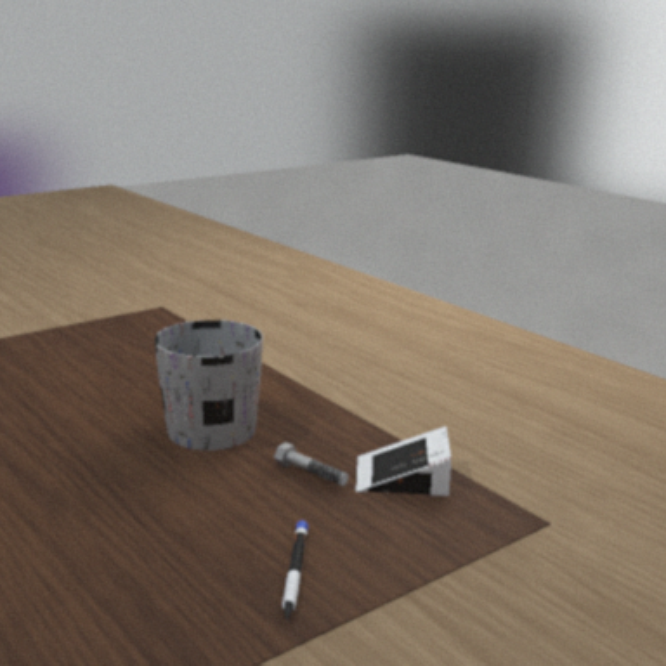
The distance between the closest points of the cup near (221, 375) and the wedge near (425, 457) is 9.2 cm.
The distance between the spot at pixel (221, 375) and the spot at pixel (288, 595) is 20.9 cm.
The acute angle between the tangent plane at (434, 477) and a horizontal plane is 90°.
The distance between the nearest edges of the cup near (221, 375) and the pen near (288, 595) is 13.0 cm.
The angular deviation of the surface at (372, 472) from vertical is 66°.
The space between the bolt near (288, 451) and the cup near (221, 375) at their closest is 4.3 cm.
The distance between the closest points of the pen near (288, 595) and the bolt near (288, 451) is 5.7 cm.
